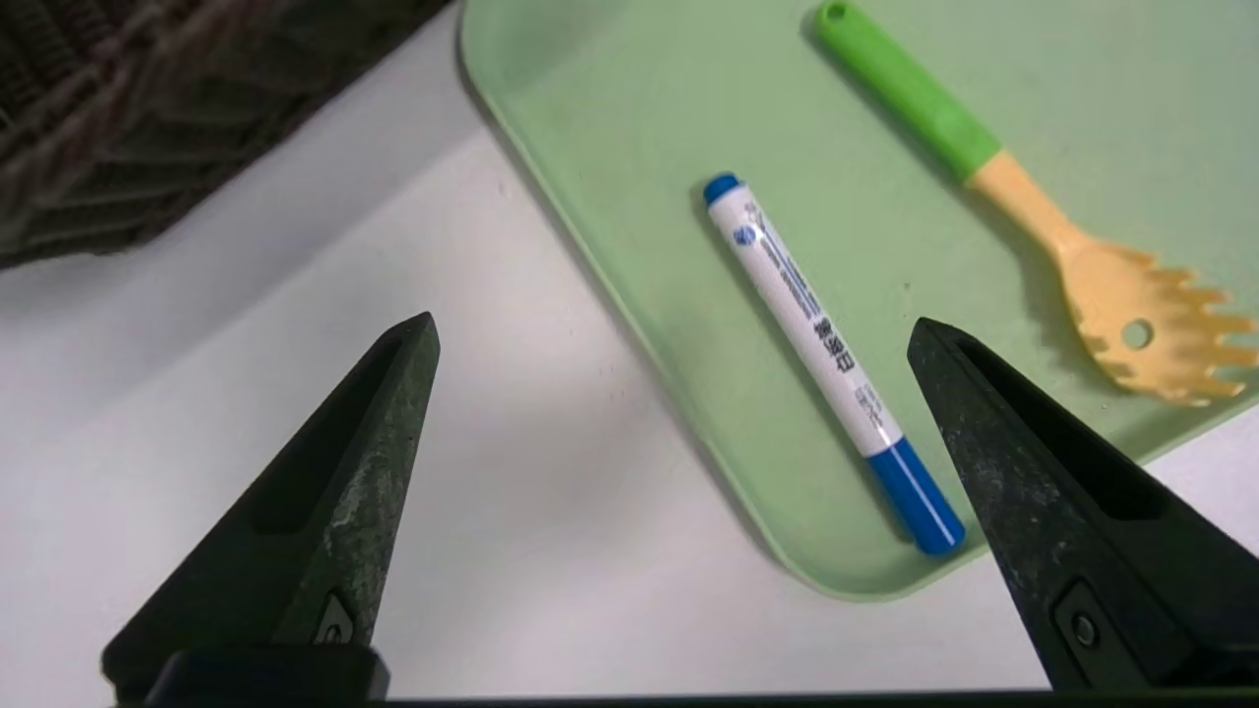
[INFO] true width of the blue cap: 1.6 cm
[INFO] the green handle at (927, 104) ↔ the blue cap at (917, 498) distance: 12.9 cm
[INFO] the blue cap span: 3.8 cm
